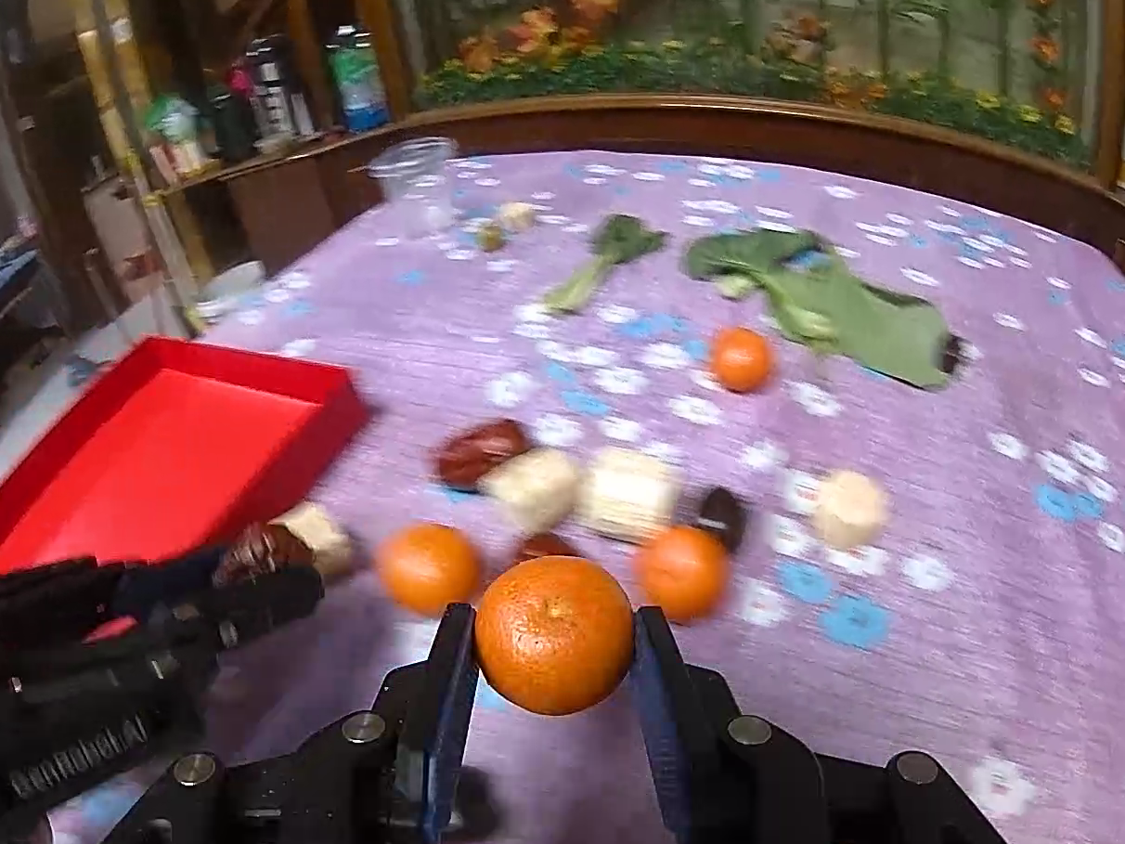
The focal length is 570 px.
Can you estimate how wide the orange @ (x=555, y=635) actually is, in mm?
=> Around 32 mm.
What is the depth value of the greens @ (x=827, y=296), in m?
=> Around 0.31 m.
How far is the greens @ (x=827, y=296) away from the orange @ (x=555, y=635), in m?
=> Around 0.30 m.
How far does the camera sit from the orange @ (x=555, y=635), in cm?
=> Around 10 cm.
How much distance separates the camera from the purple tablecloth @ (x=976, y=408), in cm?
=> Around 25 cm.
